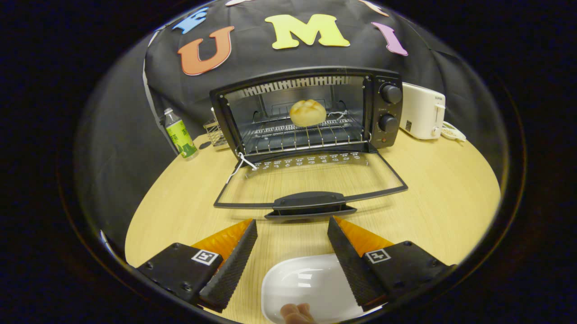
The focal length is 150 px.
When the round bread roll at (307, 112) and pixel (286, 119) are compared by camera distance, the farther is pixel (286, 119).
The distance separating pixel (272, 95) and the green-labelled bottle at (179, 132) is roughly 12.1 inches.
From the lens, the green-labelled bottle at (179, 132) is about 13.2 inches away.
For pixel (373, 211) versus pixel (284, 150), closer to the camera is pixel (373, 211).
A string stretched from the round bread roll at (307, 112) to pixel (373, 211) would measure 8.0 inches.
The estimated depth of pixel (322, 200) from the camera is 6.1 inches.
